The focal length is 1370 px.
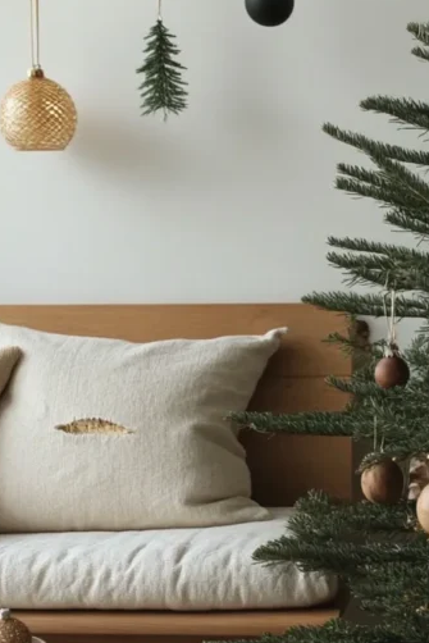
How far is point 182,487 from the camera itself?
2.65 m

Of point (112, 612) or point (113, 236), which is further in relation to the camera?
point (113, 236)

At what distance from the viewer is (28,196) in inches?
124

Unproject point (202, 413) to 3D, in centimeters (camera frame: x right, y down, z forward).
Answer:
(-2, 18, 274)

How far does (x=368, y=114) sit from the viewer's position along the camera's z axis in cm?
303

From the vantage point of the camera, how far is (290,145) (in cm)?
305

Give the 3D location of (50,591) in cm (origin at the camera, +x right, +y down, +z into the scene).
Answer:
(-29, 47, 241)

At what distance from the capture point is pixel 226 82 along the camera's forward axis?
3.05 meters

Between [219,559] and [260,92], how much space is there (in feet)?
3.74

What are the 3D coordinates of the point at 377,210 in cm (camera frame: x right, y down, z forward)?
(36, -25, 302)

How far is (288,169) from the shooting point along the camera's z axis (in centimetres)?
306

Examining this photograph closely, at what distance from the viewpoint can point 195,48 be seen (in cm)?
306

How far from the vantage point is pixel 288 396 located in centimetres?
297

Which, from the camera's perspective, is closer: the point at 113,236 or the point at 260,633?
the point at 260,633

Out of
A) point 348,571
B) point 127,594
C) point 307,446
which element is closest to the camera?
point 348,571

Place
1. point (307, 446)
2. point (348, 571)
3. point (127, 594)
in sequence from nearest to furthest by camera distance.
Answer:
1. point (348, 571)
2. point (127, 594)
3. point (307, 446)

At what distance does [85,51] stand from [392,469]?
1476 millimetres

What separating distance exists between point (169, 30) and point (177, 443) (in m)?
0.97

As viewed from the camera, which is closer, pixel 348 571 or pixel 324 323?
pixel 348 571

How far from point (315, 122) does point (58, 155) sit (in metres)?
0.59

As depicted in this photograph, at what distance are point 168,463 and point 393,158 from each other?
0.94 meters

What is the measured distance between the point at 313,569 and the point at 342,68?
1353 mm

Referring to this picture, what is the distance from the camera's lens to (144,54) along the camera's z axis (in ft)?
10.1
